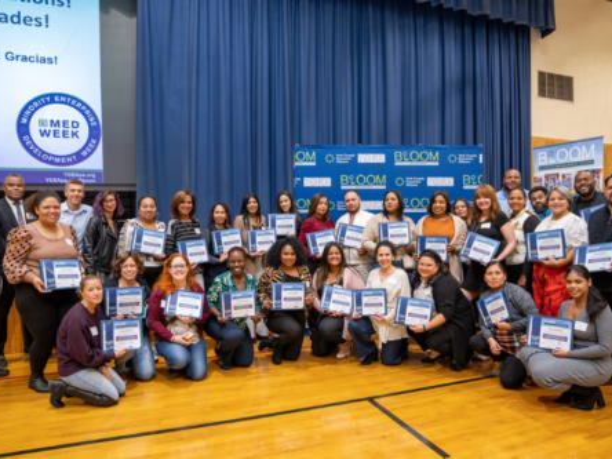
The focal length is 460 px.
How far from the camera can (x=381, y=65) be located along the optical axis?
7.26 m

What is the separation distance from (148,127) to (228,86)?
1236mm

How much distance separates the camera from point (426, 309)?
390 centimetres

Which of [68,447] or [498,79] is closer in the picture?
[68,447]

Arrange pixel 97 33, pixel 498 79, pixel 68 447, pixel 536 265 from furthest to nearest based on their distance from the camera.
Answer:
1. pixel 498 79
2. pixel 97 33
3. pixel 536 265
4. pixel 68 447

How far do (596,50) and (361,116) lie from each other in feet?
18.1

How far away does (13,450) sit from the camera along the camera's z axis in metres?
2.63

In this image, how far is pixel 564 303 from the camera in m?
3.24

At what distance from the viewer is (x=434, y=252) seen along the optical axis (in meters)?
4.10

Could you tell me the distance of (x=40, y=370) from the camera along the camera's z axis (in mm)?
3559

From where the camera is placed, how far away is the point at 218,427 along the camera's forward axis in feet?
9.42

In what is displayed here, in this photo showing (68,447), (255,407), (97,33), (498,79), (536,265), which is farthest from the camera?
(498,79)

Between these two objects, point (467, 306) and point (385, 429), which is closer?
point (385, 429)

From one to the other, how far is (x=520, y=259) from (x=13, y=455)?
4050 millimetres

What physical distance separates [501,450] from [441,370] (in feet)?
4.68

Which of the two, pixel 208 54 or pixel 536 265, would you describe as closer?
pixel 536 265

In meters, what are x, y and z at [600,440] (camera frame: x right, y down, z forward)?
(1.71, 1.22, 2.66)

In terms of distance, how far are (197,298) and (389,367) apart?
1.78m

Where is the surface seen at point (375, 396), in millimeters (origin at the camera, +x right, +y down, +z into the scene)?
(511, 1224, 3373)

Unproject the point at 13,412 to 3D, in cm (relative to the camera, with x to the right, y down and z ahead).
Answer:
(-201, 126, 316)

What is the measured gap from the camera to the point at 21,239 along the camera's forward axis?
3339 millimetres

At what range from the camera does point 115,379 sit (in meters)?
3.38

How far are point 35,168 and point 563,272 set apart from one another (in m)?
5.62
